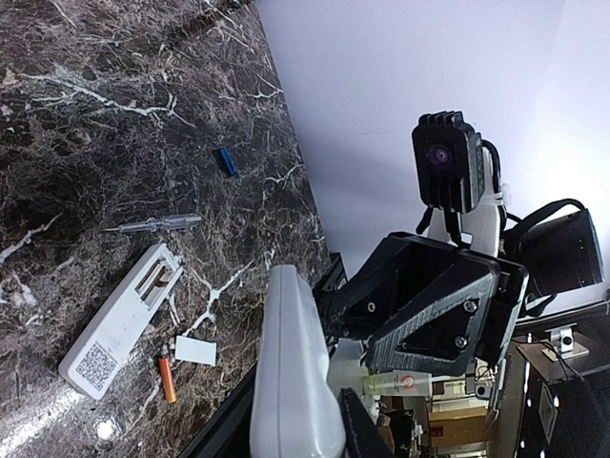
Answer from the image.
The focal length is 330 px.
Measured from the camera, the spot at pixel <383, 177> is 74.2 cm away.
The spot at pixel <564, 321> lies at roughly 63.1 cm from the camera.
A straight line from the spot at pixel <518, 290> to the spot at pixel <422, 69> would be 65.9 cm long.
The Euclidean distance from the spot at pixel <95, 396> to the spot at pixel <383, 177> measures 70.1 cm.
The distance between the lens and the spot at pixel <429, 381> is 71.7 cm.
